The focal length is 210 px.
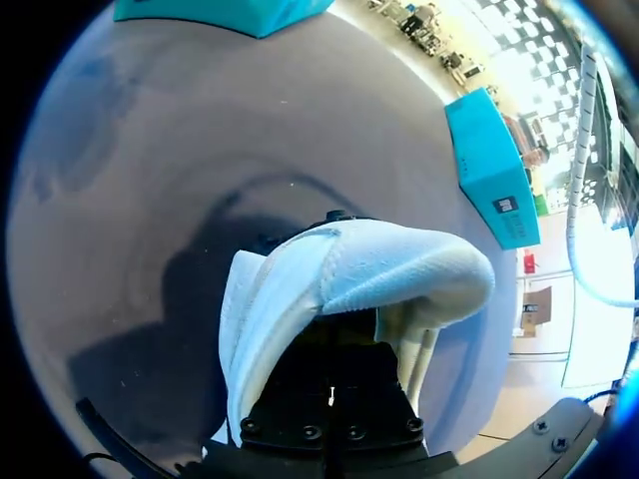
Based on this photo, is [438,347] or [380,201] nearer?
[380,201]

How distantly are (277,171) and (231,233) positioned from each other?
59mm

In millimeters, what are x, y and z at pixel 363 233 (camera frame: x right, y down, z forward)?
(9, -4, 60)

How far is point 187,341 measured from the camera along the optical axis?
0.319 feet

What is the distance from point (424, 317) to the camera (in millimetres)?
65

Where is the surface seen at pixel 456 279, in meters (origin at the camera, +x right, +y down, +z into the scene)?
(0.030, 0.008, 0.045)

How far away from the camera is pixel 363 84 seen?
0.766 ft

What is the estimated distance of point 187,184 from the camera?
11.1 cm

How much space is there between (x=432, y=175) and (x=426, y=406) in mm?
341

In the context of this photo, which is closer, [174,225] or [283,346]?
[283,346]

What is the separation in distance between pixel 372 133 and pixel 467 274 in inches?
8.78

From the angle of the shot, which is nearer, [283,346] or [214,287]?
[283,346]

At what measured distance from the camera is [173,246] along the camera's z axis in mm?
102

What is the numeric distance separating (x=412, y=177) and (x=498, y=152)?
0.22m

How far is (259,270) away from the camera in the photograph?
9.7cm

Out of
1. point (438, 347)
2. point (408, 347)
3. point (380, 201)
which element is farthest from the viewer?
point (438, 347)

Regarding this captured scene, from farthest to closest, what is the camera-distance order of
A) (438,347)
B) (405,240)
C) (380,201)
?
(438,347) > (380,201) > (405,240)

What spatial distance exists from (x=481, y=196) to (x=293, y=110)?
376mm

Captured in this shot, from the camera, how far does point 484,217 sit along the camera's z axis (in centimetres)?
39.2

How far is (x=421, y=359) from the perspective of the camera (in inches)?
2.87

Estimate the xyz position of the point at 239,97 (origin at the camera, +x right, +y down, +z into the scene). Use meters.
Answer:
(-0.082, -0.129, 0.135)

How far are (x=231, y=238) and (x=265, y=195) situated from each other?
1.54 inches

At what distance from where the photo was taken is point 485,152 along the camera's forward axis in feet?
0.97
